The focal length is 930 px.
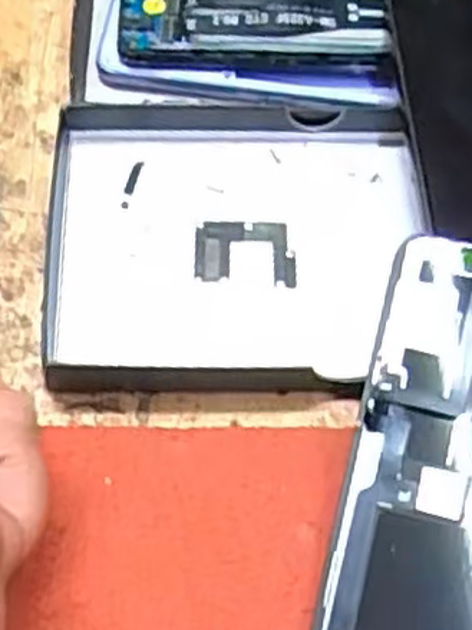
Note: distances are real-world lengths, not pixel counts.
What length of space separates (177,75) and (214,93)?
0.049 feet

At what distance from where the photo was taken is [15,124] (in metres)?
0.338

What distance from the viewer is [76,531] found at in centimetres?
25.3

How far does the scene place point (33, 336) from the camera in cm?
29.2

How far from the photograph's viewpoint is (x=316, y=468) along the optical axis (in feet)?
0.866

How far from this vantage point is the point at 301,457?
0.875ft

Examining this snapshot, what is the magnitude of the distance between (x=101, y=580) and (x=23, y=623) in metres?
0.022

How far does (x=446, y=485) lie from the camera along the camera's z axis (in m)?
0.241

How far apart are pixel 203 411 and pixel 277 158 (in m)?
0.097

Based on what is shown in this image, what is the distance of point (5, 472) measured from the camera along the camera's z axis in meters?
0.223

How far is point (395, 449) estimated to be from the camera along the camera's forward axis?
0.810 ft

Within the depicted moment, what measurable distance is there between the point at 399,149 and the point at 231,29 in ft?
0.239

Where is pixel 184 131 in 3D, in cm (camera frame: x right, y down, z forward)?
(-1.8, -6.2, 32.5)

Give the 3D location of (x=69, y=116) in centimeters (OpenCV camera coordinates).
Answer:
(-5.6, -6.6, 32.2)

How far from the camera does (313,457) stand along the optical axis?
10.49 inches

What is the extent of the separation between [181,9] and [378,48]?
71mm

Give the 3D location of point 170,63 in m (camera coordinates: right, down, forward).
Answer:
(-0.023, -0.088, 0.336)
